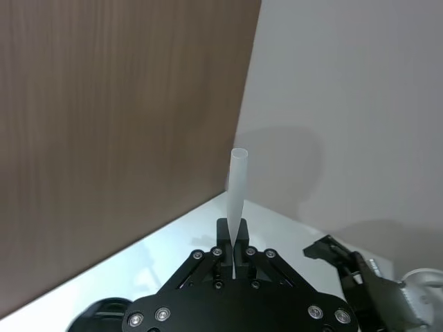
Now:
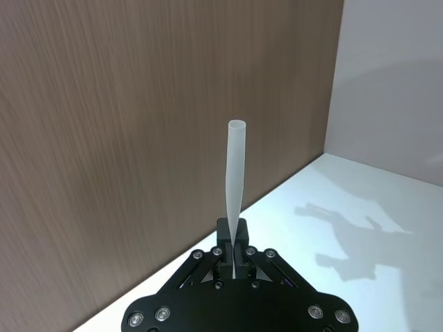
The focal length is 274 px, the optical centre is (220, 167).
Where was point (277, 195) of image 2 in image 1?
[178, 224]
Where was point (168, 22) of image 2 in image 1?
[92, 61]
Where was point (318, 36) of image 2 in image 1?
[226, 93]
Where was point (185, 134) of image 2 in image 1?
[94, 158]
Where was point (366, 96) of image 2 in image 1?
[261, 147]
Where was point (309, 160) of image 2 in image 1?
[211, 195]
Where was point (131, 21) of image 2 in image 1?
[57, 54]
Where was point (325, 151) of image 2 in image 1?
[227, 190]
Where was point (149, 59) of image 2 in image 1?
[69, 88]
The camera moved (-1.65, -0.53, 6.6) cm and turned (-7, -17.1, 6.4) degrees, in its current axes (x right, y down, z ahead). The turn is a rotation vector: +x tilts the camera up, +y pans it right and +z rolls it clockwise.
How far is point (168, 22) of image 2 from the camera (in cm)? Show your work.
Same point in image 1: (92, 61)
Lens distortion: small
Without the rotation = (92, 61) rotated by (7, 17.1, -6.4) degrees = (166, 43)
Disparity in y = 43 - 22 = 21 px
Pixels from centre = 43 - 167 = -124 px
Depth = (focal length · move down - pixels from centre · move ahead) / disparity = (274 · (-0.53) - (-124) · 6.6) / 21 = (-145.22 - (-818.4)) / 21 = 673.18 / 21 = 32.1 cm
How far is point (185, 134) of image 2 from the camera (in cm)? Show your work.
Same point in image 1: (94, 158)
Lens distortion: small
Without the rotation = (94, 158) rotated by (7, 17.1, -6.4) degrees = (181, 135)
Disparity in x = 181 - 185 = -4 px, too small to triangulate
Depth by eye ≈ 39.0 cm
